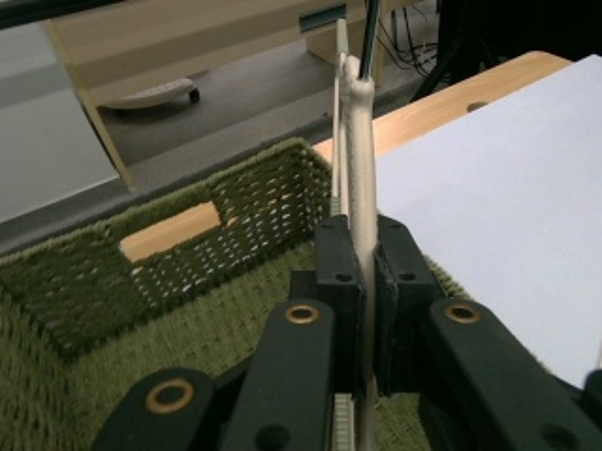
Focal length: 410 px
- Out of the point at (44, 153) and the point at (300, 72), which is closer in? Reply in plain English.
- The point at (44, 153) sits closer.
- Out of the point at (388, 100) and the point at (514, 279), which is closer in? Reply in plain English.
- The point at (514, 279) sits closer.
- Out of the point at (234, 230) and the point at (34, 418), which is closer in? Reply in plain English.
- The point at (34, 418) sits closer.
